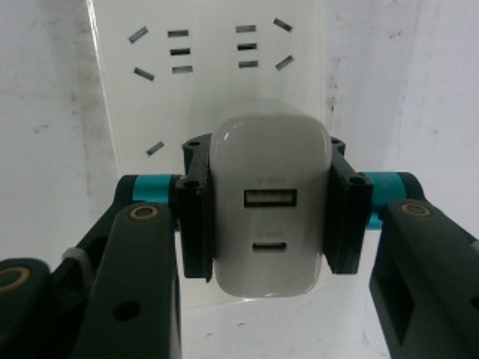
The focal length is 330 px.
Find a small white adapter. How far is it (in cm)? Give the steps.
Pixel: (271, 147)
Opposite edges: (216, 198), (325, 198)
Apparent span = 325 − 216 = 109 px
Real span ≈ 2.4 cm
Distance from the camera = focal length × real span / apparent span = 330 × 2.4 / 109 = 7.3 cm
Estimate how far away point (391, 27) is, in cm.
15.8
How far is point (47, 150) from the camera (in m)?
0.152
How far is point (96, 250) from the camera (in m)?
0.063
